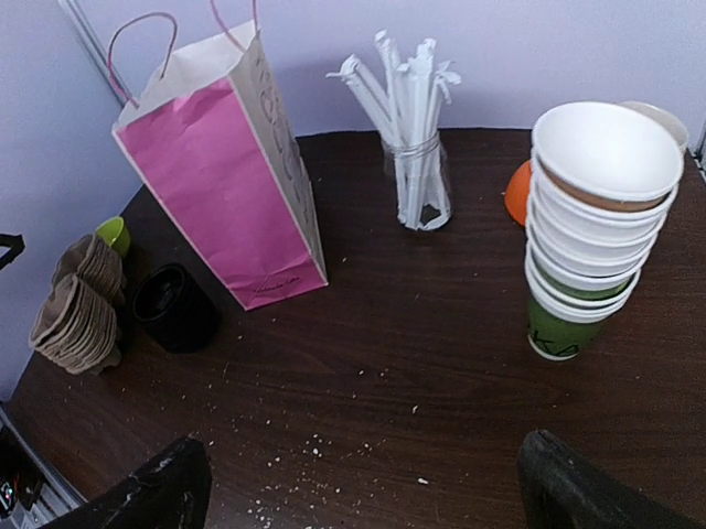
Tell me the depth offset from the surface at [536, 471] to the surface at [430, 126]. A rough figure will do.
Answer:
That's about 260 millimeters.
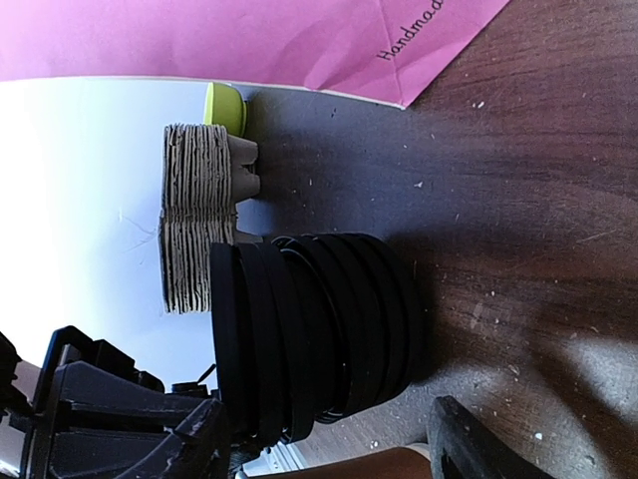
Tell me the depth offset from the surface at [456, 324] to the surface at [298, 229]. A rough figure will do.
Answer:
That's about 154 millimeters.
